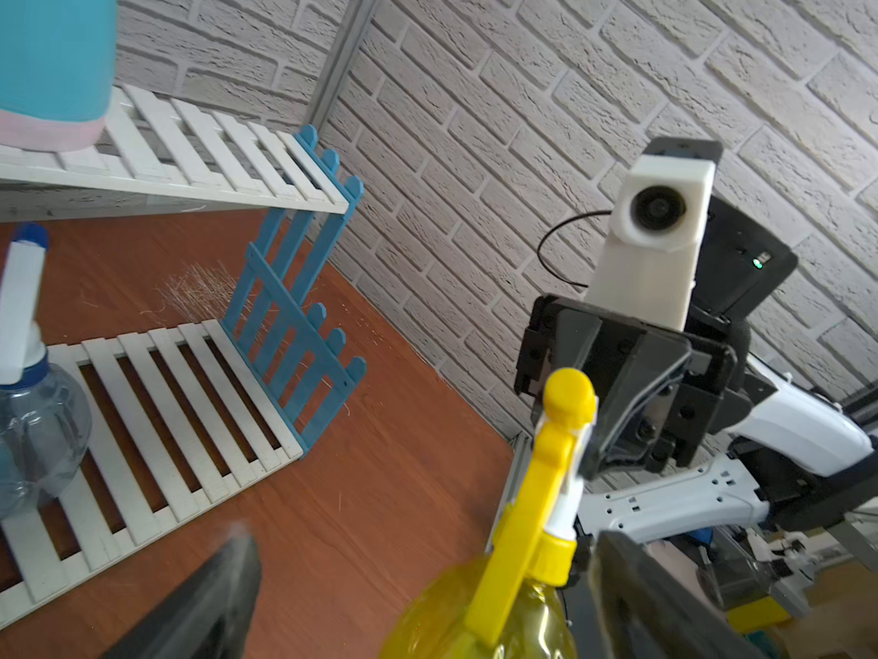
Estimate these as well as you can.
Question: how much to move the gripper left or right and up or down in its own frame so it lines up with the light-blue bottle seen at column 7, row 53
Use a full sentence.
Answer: The in-plane displacement from the gripper axis to the light-blue bottle seen at column 7, row 53 amounts to 178 mm to the left and 115 mm up.

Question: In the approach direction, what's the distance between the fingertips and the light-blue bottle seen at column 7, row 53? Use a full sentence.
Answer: The forward offset of the light-blue bottle seen at column 7, row 53 from the gripper's fingertips along the gripper's axis is 130 mm.

